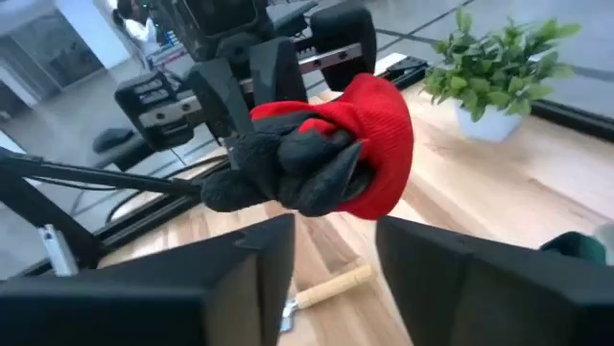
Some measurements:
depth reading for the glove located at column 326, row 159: 13.7 centimeters
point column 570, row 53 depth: 199.9 centimeters
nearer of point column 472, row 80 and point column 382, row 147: Point column 382, row 147
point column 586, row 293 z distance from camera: 4.2 centimeters
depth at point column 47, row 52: 392.9 centimeters
